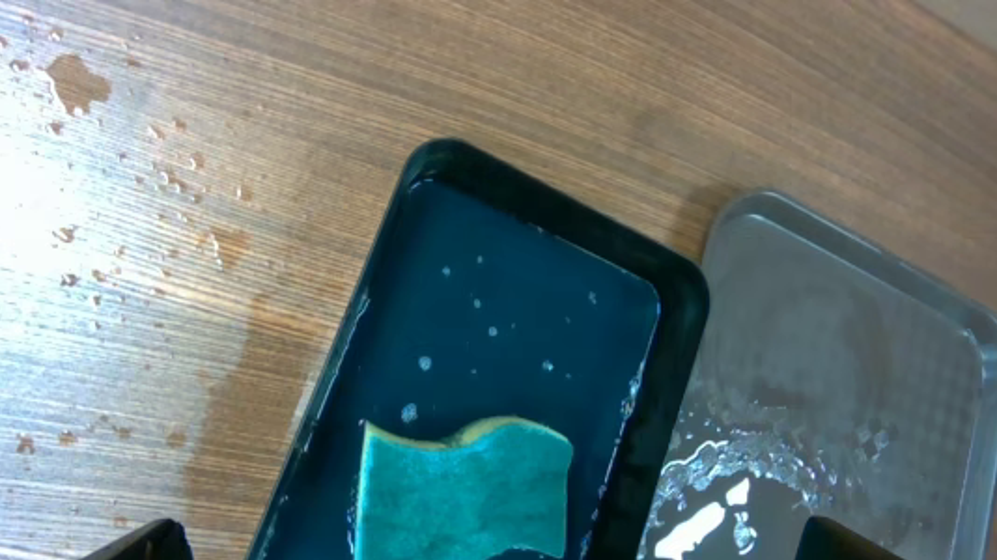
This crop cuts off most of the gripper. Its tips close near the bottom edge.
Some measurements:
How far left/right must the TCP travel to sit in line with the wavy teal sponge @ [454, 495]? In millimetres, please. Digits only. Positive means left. +19
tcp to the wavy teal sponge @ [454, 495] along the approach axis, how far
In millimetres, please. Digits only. 159
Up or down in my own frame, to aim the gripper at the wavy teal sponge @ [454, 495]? down
